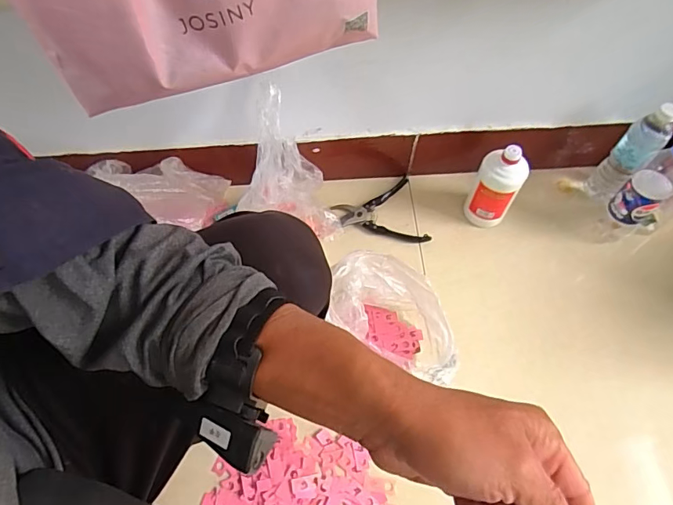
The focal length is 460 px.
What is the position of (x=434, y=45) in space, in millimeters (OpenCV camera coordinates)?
(150, -324, 722)

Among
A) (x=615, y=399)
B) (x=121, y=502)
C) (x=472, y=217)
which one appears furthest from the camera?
(x=472, y=217)

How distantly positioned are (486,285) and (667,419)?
1.102ft

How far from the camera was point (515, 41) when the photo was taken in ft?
2.399

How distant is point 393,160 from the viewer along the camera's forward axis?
3.170 feet

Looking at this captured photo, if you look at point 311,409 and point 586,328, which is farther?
point 586,328

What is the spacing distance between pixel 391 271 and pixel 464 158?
387 millimetres

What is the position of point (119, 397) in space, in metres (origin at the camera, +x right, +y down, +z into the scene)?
(-0.193, 0.128, 0.396)

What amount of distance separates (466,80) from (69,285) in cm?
72.8

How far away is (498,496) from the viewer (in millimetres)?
245

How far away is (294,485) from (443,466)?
1.704 feet

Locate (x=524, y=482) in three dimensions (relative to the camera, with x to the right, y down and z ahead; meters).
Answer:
(0.096, 0.118, 0.247)

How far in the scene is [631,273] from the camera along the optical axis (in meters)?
0.889

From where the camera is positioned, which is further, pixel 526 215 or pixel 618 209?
pixel 526 215

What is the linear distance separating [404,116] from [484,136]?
203mm

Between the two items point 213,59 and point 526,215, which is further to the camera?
point 526,215

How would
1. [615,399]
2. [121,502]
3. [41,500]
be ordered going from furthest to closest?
[615,399], [121,502], [41,500]

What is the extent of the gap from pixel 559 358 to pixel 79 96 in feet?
2.672

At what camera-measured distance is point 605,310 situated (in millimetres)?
862

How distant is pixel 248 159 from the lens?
2.896 ft

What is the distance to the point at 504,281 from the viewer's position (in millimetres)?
877

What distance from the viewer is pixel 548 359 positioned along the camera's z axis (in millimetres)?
820

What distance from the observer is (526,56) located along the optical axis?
75.7cm
